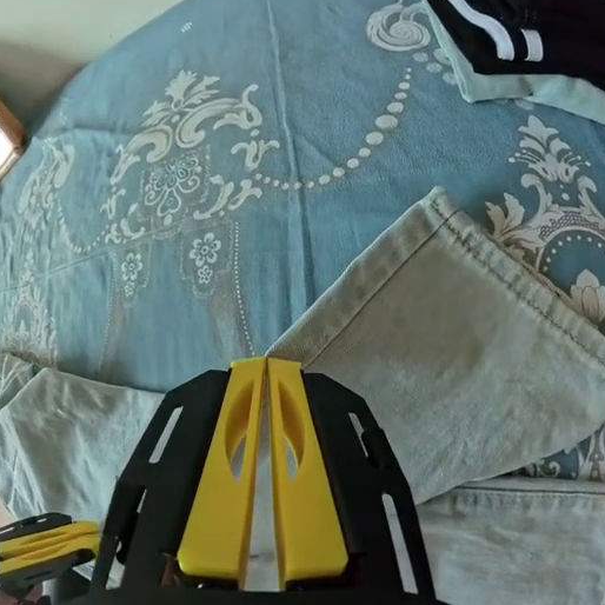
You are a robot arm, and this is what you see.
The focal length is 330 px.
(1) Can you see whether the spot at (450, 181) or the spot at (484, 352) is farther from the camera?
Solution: the spot at (450, 181)
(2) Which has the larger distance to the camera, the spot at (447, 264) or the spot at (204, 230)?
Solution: the spot at (204, 230)
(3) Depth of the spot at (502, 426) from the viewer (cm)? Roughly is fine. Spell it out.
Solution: twenty centimetres
